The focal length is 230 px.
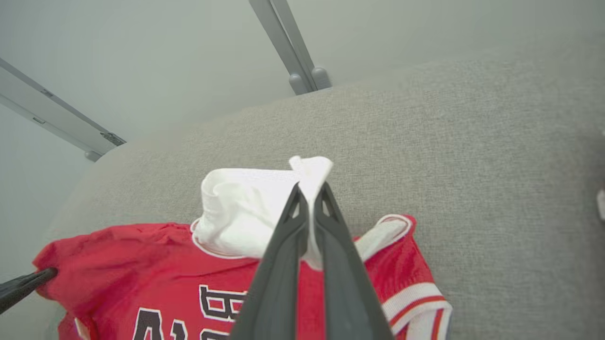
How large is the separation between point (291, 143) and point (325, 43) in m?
0.380

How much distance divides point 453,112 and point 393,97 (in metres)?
0.067

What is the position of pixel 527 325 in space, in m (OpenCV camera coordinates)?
(0.136, 0.093, 0.129)

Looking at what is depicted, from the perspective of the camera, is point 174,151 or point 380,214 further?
point 174,151

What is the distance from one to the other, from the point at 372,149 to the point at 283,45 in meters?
0.456

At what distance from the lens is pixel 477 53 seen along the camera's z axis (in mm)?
265

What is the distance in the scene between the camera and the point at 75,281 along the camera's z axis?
234 mm

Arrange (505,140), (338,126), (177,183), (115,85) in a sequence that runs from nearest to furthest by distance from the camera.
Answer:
1. (505,140)
2. (338,126)
3. (177,183)
4. (115,85)

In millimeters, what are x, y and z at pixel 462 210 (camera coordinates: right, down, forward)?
(124, 32, 175)

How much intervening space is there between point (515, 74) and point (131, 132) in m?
1.278

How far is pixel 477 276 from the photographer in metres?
0.151

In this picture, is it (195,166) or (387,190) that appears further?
(195,166)

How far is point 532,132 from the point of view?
188mm

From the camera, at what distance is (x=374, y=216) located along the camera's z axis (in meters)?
0.197

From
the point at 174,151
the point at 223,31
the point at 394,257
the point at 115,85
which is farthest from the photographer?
the point at 115,85

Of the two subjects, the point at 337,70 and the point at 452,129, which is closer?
the point at 452,129

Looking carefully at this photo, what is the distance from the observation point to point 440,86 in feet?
0.847

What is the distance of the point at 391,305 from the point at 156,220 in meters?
0.291

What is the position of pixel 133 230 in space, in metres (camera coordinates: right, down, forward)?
(-0.170, 0.063, 0.235)

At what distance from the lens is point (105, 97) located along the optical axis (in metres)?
0.869

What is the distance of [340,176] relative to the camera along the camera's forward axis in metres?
0.231

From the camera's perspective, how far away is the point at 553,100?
19.8cm

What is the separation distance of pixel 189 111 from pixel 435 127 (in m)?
0.832
